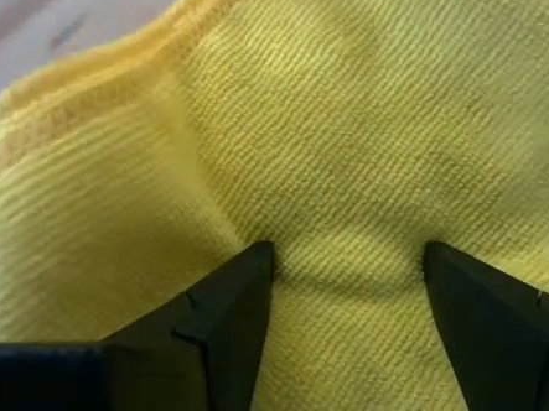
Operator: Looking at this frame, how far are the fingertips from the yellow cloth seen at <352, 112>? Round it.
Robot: roughly 4 centimetres
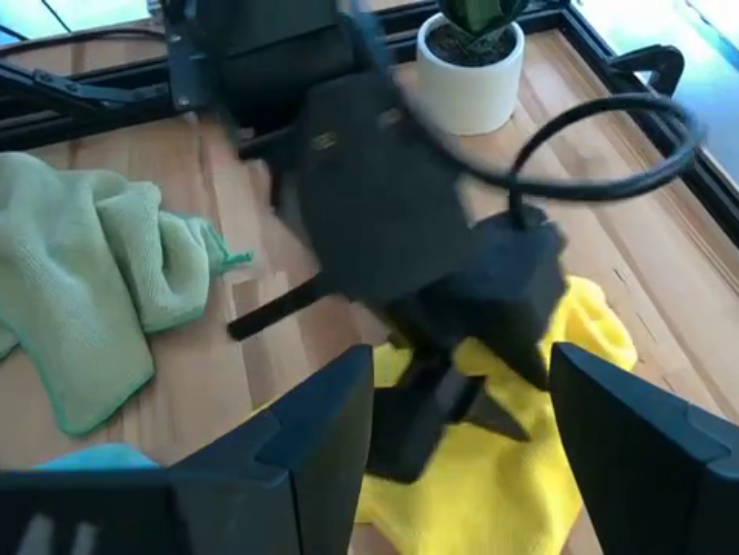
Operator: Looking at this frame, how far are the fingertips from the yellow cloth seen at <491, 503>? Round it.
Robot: roughly 24 centimetres
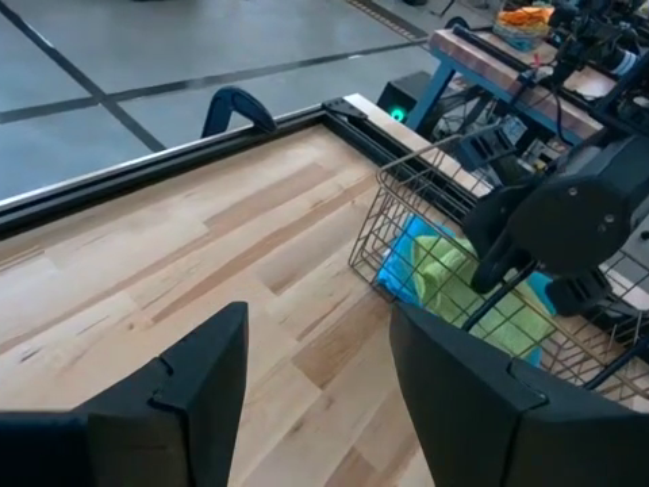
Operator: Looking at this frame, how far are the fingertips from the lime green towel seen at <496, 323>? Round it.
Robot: roughly 38 centimetres
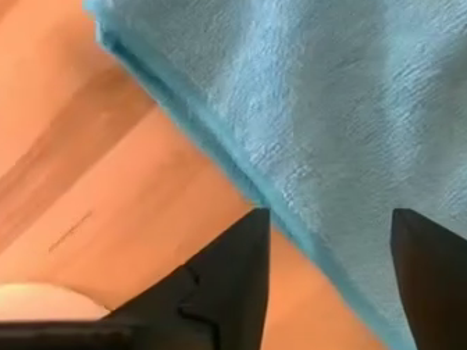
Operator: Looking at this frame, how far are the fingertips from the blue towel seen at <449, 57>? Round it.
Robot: roughly 7 centimetres
